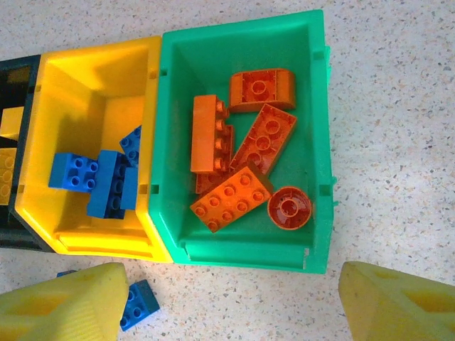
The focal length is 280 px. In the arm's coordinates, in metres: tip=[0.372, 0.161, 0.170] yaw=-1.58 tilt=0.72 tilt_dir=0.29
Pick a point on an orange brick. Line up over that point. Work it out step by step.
Orange brick: pixel (247, 188)
Where the gripper would land: (272, 254)
Offset right in the picture ≈ -0.017 m
Offset up in the picture ≈ 0.049 m
Picture right, in the arm's axes = (cos(yaw), sin(yaw)) = (cos(-1.58), sin(-1.58)) = (-0.009, -1.000)
Picture up, in the arm's axes = (-sin(yaw), cos(yaw)) = (1.000, -0.009)
Move = offset right · picture right + offset up · picture up = -0.017 · (-0.009, -1.000) + 0.049 · (1.000, -0.009) = (0.049, 0.017) m
New position = tip + move = (0.372, 0.161) + (0.049, 0.017) = (0.421, 0.178) m
Distance to move = √(0.049² + 0.017²) = 0.052 m
Lined up before moving (within 0.02 m)? 0.052 ≥ 0.02, so no
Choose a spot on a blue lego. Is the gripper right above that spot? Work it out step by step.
Blue lego: pixel (73, 172)
Where the gripper would land: (272, 254)
Offset right in the picture ≈ -0.169 m
Offset up in the picture ≈ 0.068 m
Picture right, in the arm's axes = (cos(yaw), sin(yaw)) = (cos(-1.58), sin(-1.58)) = (-0.009, -1.000)
Picture up, in the arm's axes = (-sin(yaw), cos(yaw)) = (1.000, -0.009)
Move = offset right · picture right + offset up · picture up = -0.169 · (-0.009, -1.000) + 0.068 · (1.000, -0.009) = (0.070, 0.168) m
New position = tip + move = (0.372, 0.161) + (0.070, 0.168) = (0.442, 0.329) m
Distance to move = √(0.070² + 0.168²) = 0.182 m
Lined up (within 0.02 m)? 0.182 ≥ 0.02, so no
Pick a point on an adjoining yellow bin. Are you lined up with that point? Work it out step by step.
Adjoining yellow bin: pixel (95, 92)
Where the gripper would land: (272, 254)
Offset right in the picture ≈ -0.183 m
Offset up in the picture ≈ 0.163 m
Picture right, in the arm's axes = (cos(yaw), sin(yaw)) = (cos(-1.58), sin(-1.58)) = (-0.009, -1.000)
Picture up, in the arm's axes = (-sin(yaw), cos(yaw)) = (1.000, -0.009)
Move = offset right · picture right + offset up · picture up = -0.183 · (-0.009, -1.000) + 0.163 · (1.000, -0.009) = (0.165, 0.182) m
New position = tip + move = (0.372, 0.161) + (0.165, 0.182) = (0.537, 0.343) m
Distance to move = √(0.165² + 0.182²) = 0.246 m
Lined up (within 0.02 m)? 0.246 ≥ 0.02, so no
